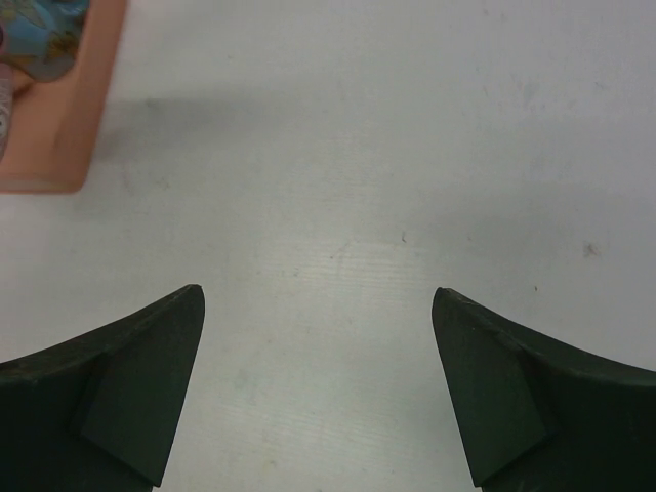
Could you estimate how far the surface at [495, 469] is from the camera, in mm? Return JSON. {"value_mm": 96}
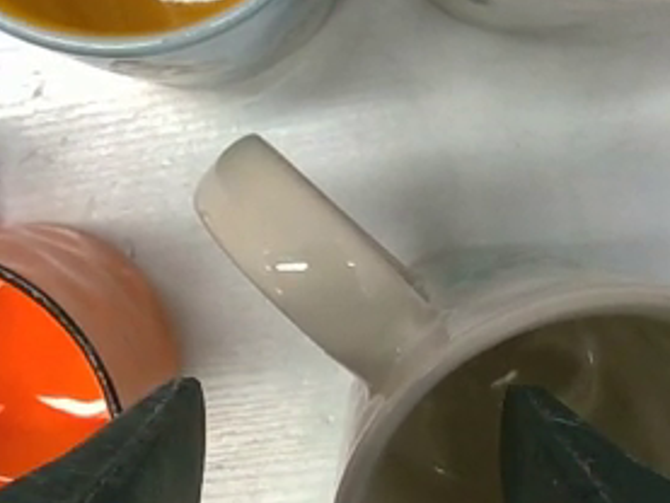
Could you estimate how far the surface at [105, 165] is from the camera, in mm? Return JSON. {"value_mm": 274}
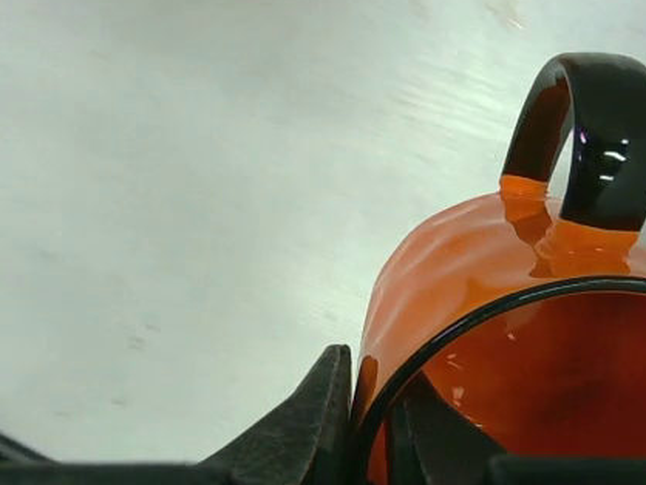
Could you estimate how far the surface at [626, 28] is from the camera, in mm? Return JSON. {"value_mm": 272}
